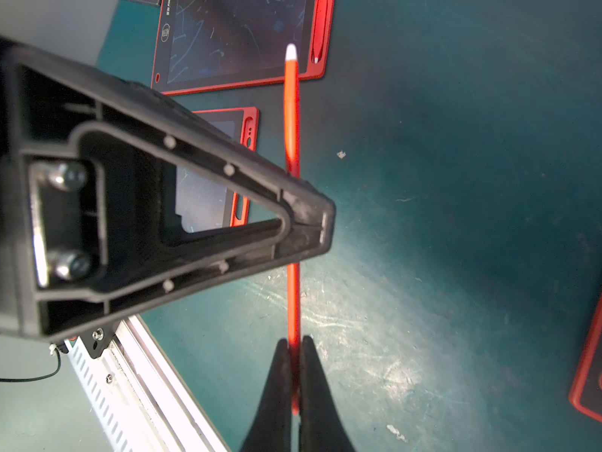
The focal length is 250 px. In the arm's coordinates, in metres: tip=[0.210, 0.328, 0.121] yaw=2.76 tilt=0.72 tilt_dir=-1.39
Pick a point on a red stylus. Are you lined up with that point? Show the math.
Red stylus: pixel (290, 58)
Going straight down, the gripper lands at: (351, 301)
Error right in the image ≈ 0.007 m (measured in the arm's xy plane; from this camera angle, the point appears left of the landing spot)
Error up in the image ≈ 0.099 m
Image right, in the arm's axes = (cos(yaw), sin(yaw)) = (cos(2.76), sin(2.76)) = (-0.928, 0.372)
Image up, in the arm's axes = (-sin(yaw), cos(yaw)) = (-0.372, -0.928)
Move = error right × image right + error up × image up = 0.007 × (-0.928, 0.372) + 0.099 × (-0.372, -0.928) = (-0.043, -0.089) m
New position = tip + move = (0.210, 0.328) + (-0.043, -0.089) = (0.167, 0.239) m
Distance to move = √((-0.043)² + (-0.089)²) = 0.099 m
Lined up (within 0.02 m)? 0.099 ≥ 0.02, so no
